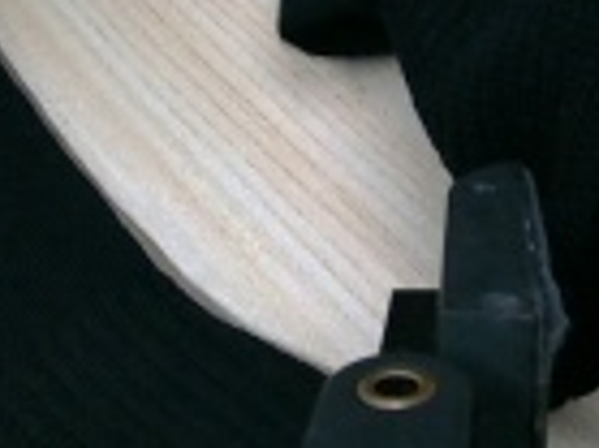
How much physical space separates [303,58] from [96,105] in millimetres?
36

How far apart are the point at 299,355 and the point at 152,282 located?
0.086ft

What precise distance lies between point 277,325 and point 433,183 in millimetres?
31

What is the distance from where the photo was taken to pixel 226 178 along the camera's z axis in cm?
15.3

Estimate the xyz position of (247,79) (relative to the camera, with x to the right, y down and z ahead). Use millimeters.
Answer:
(-8, -24, 158)

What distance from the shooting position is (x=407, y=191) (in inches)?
5.58

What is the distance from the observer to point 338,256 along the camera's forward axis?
142 millimetres

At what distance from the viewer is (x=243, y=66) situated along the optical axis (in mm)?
159

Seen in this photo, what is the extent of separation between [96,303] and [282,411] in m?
0.044

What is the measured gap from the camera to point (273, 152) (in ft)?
0.497

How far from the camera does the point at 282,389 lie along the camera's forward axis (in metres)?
0.121

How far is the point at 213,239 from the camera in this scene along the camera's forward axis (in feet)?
0.491

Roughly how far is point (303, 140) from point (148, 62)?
0.107ft

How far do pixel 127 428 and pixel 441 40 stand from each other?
6.2 cm

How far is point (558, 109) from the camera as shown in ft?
0.296

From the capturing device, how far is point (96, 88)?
16.6cm

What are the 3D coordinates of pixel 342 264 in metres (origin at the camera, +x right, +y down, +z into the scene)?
(0.007, 0.006, 0.141)

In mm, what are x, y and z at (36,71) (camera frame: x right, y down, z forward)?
(-44, -27, 172)
